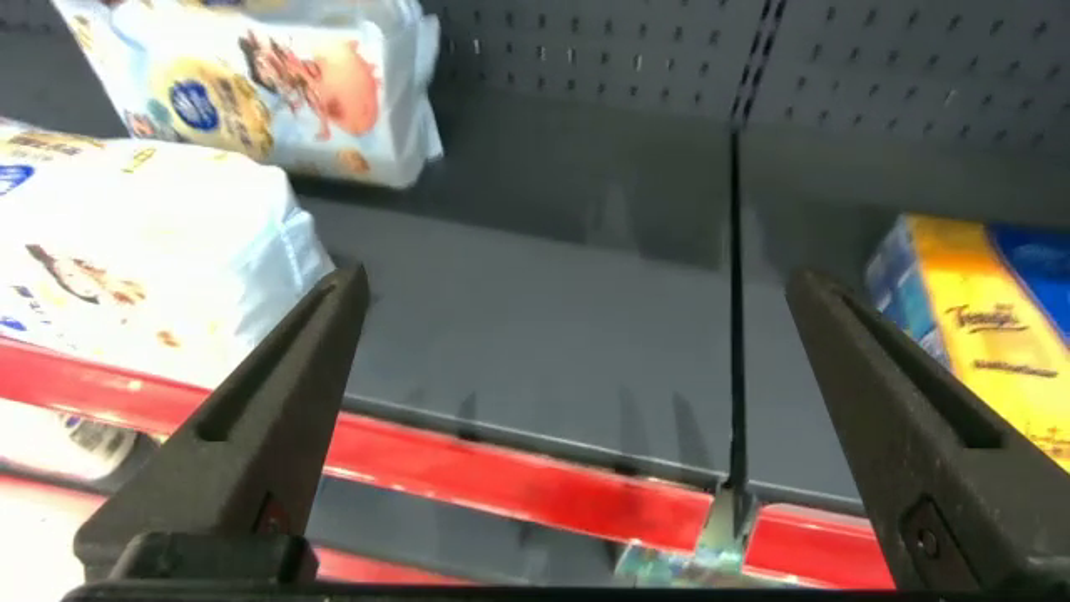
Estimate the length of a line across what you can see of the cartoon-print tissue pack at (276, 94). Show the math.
True size ≈ 20.4 cm
Edge pixels: (107, 94), (425, 94)
Apparent size = 425 − 107 = 318 px
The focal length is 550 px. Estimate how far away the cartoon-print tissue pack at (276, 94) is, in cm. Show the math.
Depth = focal length × true size / apparent size = 550 × 20.4 / 318 = 35.3 cm
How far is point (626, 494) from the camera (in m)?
0.273
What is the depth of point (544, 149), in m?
0.412
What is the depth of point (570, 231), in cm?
36.0
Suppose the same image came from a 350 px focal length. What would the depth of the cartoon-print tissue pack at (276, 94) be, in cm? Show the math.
Depth = focal length × true size / apparent size = 350 × 20.4 / 318 = 22.5 cm
